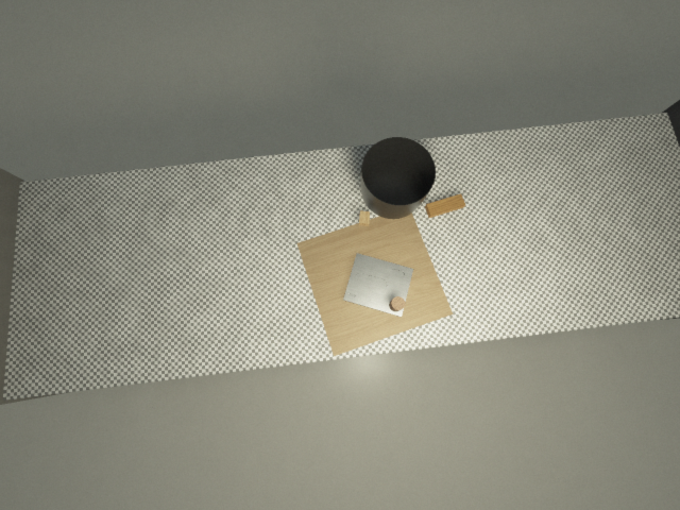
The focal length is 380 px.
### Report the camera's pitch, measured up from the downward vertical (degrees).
13

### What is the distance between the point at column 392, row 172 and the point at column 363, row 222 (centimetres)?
18.5

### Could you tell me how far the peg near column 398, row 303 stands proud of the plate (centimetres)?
5.4

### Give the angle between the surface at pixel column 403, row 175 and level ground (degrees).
0

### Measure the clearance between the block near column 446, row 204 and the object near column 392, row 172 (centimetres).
1.3

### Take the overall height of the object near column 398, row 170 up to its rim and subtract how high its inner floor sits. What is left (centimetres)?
11.8

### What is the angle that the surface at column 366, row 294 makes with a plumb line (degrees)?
90

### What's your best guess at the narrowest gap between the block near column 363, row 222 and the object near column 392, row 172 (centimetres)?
1.0

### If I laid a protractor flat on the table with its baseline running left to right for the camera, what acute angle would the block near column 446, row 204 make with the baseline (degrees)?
17

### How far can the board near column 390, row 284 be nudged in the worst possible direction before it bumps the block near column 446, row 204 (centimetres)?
15.9

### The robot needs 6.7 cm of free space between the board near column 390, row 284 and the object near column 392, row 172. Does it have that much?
yes

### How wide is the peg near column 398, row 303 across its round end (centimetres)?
3.5

